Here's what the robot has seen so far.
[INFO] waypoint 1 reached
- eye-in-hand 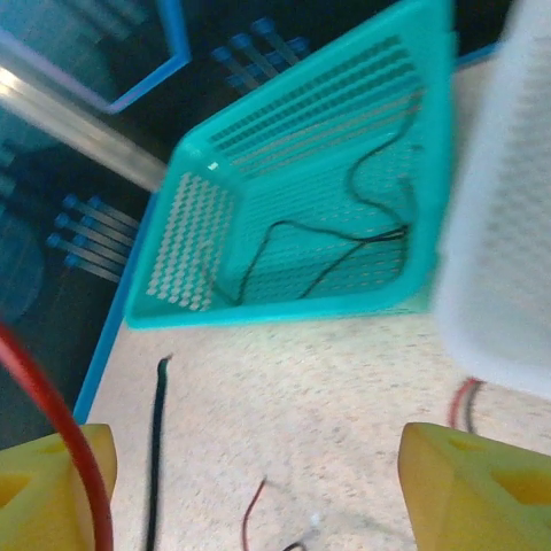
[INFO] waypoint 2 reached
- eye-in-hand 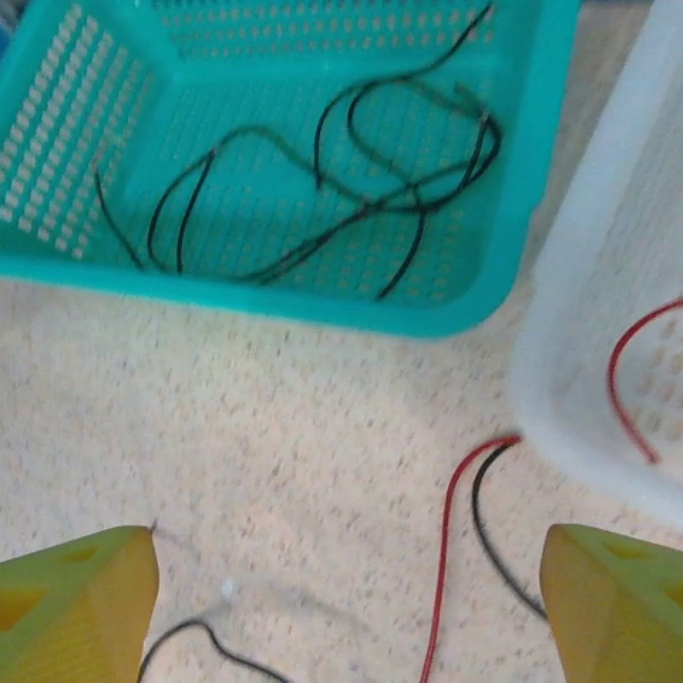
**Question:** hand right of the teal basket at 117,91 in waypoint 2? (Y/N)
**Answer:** Y

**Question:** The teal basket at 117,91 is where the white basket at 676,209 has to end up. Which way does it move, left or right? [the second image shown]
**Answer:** left

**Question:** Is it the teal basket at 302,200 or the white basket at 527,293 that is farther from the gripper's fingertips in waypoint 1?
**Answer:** teal basket

